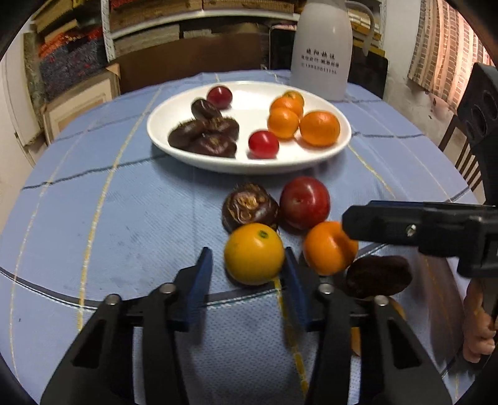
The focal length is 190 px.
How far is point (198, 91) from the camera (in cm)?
27.4
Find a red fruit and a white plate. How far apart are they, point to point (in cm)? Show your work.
Red fruit: at (305, 198), depth ≈ 12.4 cm
White plate: at (253, 97), depth ≈ 29.8 cm
Gap in the image plane ≈ 18.6 cm
Depth gap = 29.8 - 12.4 = 17.4 cm
Straight-line distance = √(gap in the image plane² + depth gap²) = √(18.6² + 17.4²) = 25.5 cm
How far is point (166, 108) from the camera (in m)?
0.230
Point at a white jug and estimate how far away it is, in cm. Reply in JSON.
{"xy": [322, 51], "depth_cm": 27.1}
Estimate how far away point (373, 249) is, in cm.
13.3
